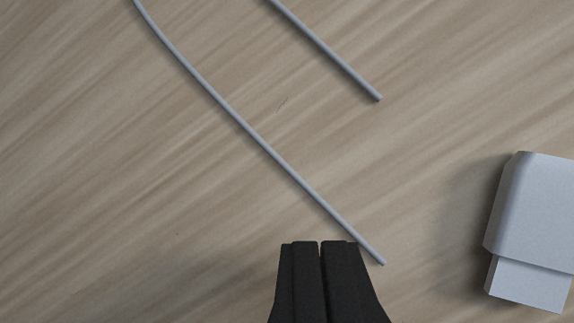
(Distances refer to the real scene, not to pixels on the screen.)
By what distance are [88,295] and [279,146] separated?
123mm

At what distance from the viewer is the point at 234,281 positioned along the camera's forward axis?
0.147 meters

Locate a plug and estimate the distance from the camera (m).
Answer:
(533, 232), 0.112 m

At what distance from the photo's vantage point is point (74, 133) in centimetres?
15.9

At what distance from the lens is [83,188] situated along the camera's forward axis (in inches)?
6.30

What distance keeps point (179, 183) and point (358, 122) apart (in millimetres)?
84

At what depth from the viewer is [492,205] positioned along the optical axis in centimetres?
12.5

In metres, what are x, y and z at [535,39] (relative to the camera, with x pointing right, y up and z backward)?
(0.091, 0.045, -0.119)

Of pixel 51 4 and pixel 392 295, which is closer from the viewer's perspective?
pixel 392 295

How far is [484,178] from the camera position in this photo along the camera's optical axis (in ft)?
0.411

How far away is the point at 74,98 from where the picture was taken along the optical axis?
158 mm

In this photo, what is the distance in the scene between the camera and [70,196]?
0.162 meters

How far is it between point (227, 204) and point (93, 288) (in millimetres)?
83

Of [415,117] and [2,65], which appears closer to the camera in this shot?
[415,117]

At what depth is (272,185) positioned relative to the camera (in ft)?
0.465

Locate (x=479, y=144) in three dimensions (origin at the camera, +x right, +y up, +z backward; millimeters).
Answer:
(73, 7, -125)

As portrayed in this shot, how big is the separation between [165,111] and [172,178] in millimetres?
31

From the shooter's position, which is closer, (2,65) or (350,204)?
(350,204)
